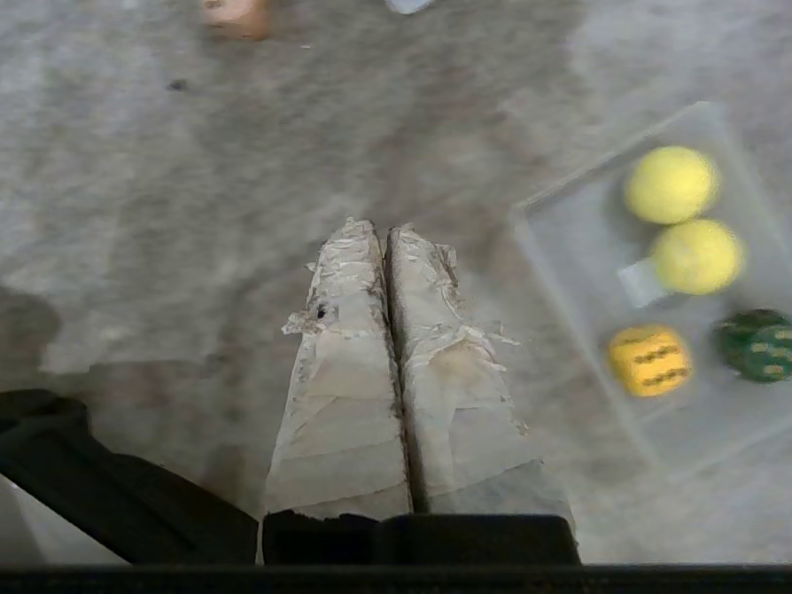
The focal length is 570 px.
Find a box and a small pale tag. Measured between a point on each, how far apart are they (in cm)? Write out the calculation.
Box: at (562, 239), depth ≈ 53.0 cm
Small pale tag: at (640, 281), depth ≈ 52.8 cm
Gap in the image plane ≈ 8.2 cm
Depth gap = 53.0 − 52.8 = 0.2 cm
Straight-line distance = √(gap in the image plane² + depth gap²) = √(8.2² + 0.2²) = 8.2 cm
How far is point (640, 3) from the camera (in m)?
0.51
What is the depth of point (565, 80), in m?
0.52
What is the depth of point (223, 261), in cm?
55.1
